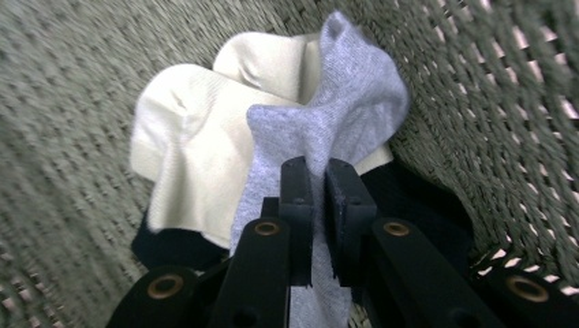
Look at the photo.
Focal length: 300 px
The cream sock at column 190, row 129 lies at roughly 15 cm from the camera.
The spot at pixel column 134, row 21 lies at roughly 17 cm from the camera.
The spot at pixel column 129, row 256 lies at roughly 18 cm from the camera.
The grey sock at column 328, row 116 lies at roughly 10 cm from the camera.
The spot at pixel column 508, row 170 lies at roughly 14 cm from the camera.
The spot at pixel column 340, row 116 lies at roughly 11 cm from the camera.
